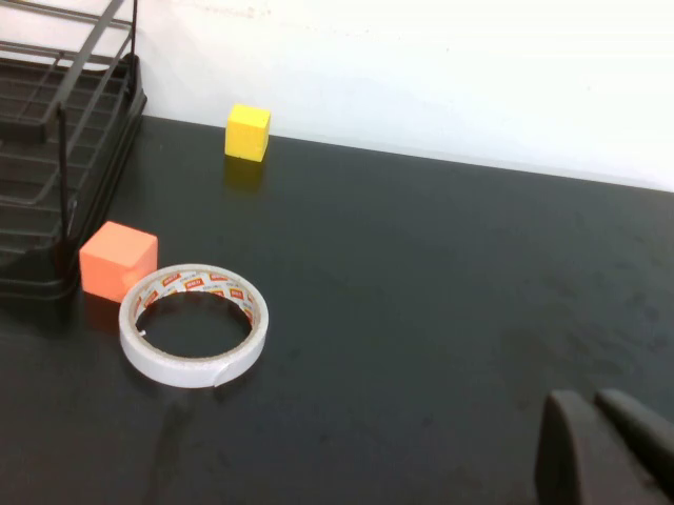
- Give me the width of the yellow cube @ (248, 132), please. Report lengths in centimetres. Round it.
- About 4 cm, judging by the image.
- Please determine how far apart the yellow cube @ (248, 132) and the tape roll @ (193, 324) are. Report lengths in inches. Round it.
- Straight line: 9 in.
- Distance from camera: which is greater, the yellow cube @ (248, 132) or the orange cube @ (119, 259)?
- I think the yellow cube.
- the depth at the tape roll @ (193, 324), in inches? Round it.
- Depth: 17 in.
